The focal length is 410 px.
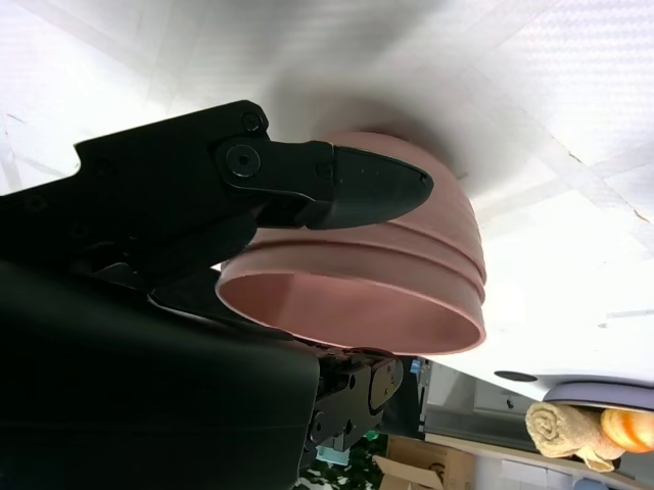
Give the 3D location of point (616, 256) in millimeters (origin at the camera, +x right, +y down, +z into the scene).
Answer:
(191, 6, 265)

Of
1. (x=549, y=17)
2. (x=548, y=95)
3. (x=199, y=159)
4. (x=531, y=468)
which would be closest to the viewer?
(x=199, y=159)

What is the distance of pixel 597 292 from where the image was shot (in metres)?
0.320

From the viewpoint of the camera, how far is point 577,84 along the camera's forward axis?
0.156 m

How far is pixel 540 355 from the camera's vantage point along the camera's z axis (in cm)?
49.3

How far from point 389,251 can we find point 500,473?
2.105 m

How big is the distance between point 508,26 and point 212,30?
116mm

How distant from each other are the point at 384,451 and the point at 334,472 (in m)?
1.768

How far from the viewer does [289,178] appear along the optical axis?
0.290ft

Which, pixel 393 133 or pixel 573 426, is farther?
pixel 573 426

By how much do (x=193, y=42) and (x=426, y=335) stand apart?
19.1 cm

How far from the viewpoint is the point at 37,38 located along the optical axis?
19.0 cm

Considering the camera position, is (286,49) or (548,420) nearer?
(286,49)

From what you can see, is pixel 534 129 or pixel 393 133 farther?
pixel 393 133

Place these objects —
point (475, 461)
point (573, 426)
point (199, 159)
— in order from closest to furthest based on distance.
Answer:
point (199, 159), point (573, 426), point (475, 461)

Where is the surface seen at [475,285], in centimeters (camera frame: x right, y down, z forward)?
(5.4, 1.4, 15.0)

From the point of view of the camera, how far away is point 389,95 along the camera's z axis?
0.182m

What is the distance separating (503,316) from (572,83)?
296 mm

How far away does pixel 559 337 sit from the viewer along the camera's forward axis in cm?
42.5

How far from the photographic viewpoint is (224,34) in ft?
0.550

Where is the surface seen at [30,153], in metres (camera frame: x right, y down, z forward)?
(-0.222, -0.070, 0.295)

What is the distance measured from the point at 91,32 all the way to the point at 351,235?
15.6cm

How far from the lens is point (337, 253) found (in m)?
0.128
